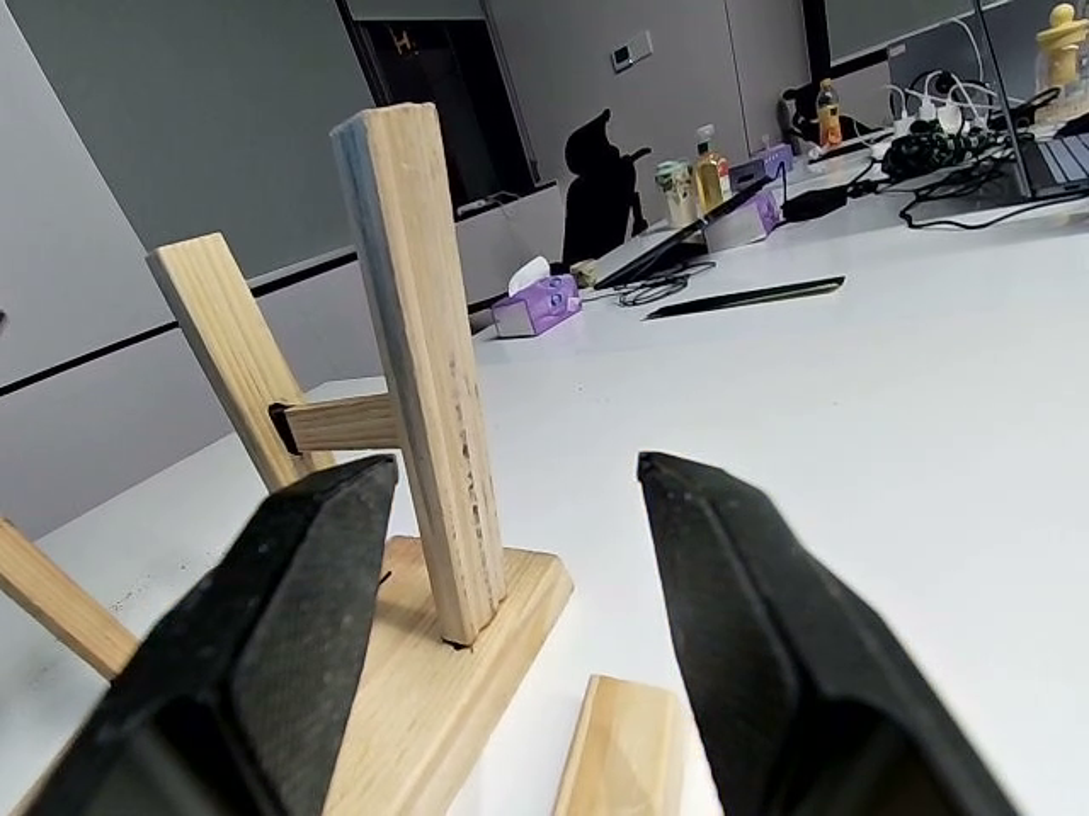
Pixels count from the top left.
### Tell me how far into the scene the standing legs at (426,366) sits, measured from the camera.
It's 7.3 inches away.

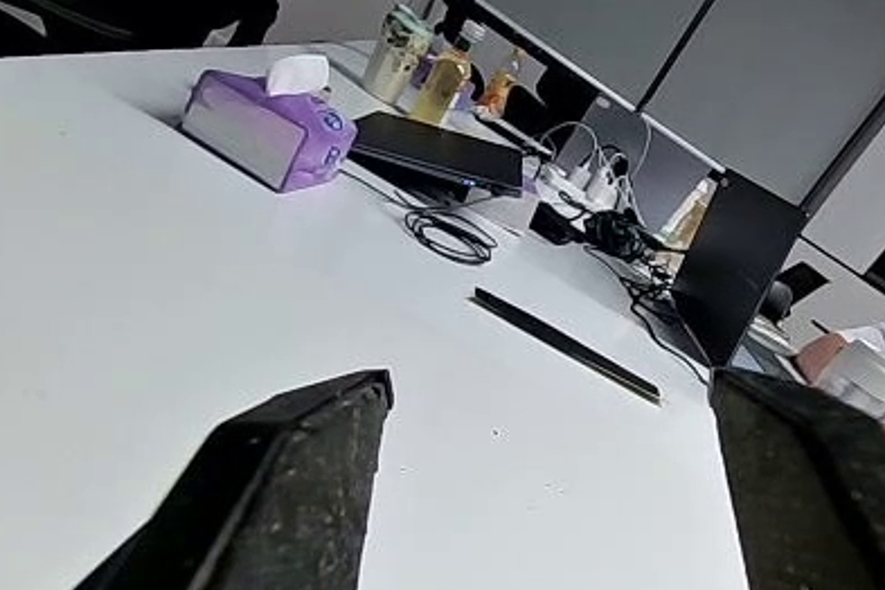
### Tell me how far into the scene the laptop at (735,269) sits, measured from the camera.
It's 37.1 inches away.

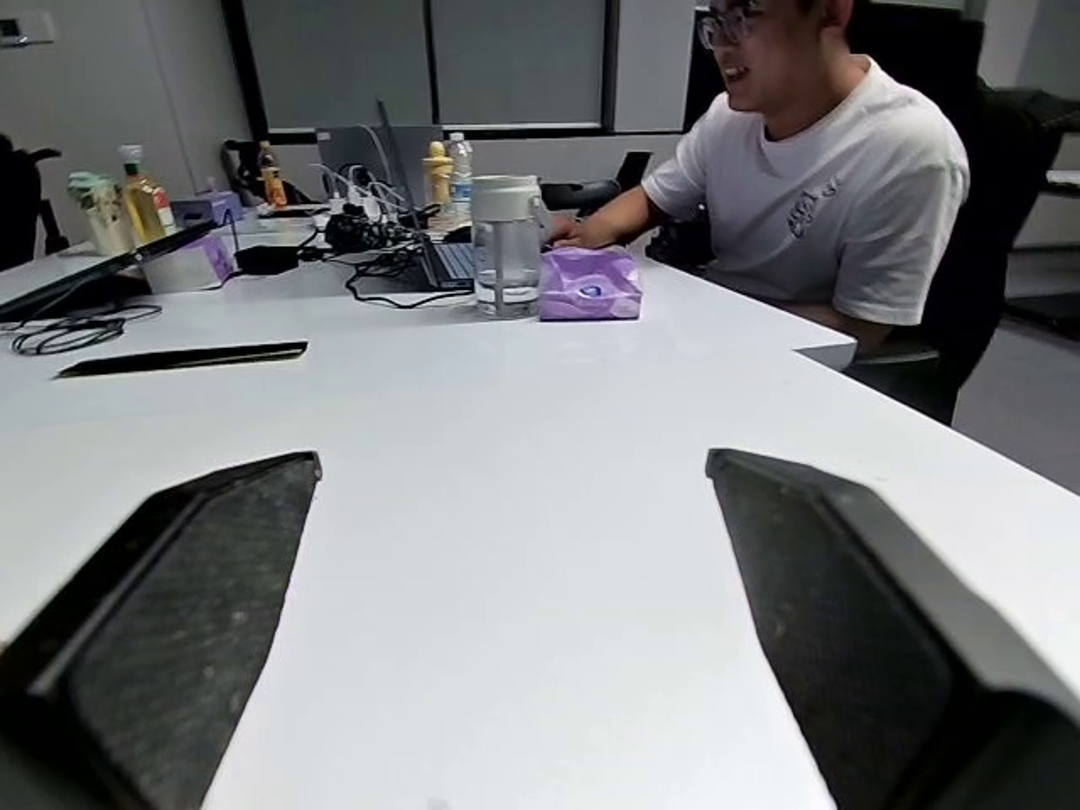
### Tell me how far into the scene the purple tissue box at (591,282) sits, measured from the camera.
It's 23.1 inches away.

